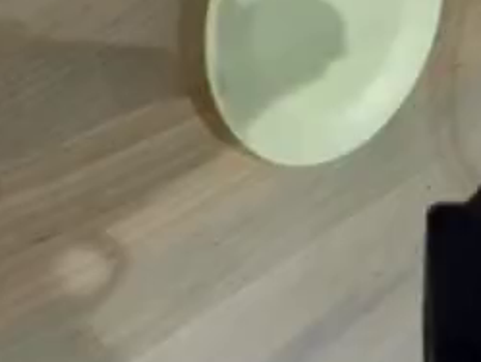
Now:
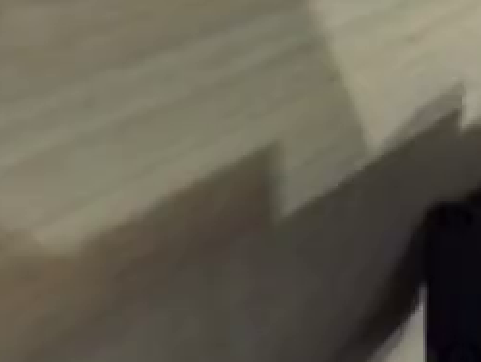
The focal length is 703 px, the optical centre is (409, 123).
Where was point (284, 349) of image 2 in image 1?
out of view
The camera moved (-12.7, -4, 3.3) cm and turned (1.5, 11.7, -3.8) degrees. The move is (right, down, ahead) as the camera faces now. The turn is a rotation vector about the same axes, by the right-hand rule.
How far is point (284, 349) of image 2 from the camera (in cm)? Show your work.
In image 1: out of view, so can't triangulate
Depth by eye ≈ 12.3 cm
